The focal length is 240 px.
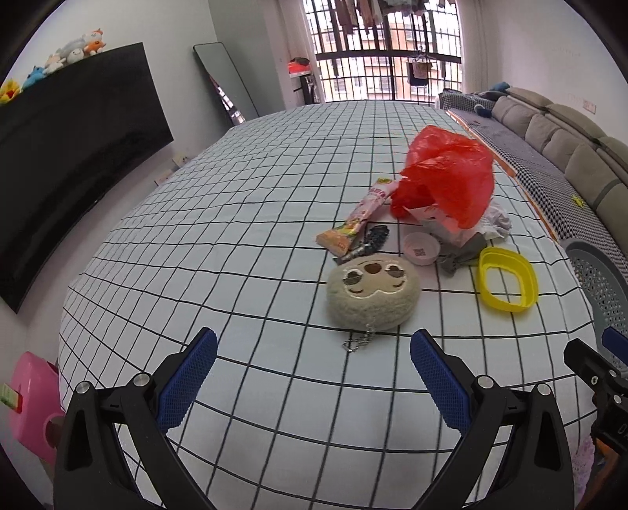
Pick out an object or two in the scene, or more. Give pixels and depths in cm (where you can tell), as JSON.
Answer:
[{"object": "dark crumpled wrapper", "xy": [369, 245], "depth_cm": 24.1}, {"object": "grey cloth scrap", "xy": [461, 257], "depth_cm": 20.6}, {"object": "QR code", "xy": [421, 250], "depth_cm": 24.0}, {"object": "black-grid white tablecloth", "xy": [235, 235], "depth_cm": 31.0}, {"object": "yellow oval plastic ring", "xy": [506, 279]}]

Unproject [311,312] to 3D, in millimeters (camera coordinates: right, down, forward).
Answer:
(-4, 44, 212)

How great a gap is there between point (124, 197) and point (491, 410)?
1552 millimetres

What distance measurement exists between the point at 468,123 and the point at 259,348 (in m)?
2.244

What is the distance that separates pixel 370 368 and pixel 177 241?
1.060 ft

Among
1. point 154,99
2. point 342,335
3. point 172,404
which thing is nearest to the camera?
point 172,404

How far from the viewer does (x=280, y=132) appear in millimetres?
644

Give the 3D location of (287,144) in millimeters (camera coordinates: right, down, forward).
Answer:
(-67, -291, 540)

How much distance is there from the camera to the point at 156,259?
309mm

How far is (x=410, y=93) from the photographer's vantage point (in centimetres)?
285.5

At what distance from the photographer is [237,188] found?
0.414m

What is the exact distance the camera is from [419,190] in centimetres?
22.8

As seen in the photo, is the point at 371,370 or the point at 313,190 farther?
the point at 313,190

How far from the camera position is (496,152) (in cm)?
108.4

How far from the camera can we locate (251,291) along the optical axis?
0.238 m

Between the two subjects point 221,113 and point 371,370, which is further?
point 221,113

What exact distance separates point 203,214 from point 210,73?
2011 millimetres

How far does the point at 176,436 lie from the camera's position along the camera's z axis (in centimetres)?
13.8
